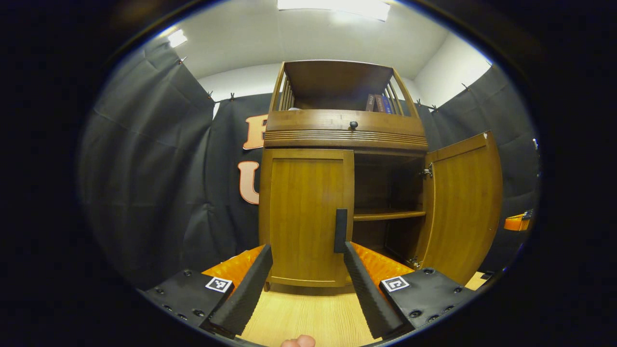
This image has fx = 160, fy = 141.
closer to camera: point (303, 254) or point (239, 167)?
Point (303, 254) sits closer.
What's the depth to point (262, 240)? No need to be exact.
Around 17 inches.
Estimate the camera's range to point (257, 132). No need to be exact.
41 inches from the camera.
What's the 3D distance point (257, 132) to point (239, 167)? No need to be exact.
Around 12 inches.
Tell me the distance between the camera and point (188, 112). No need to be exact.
It's about 30 inches away.
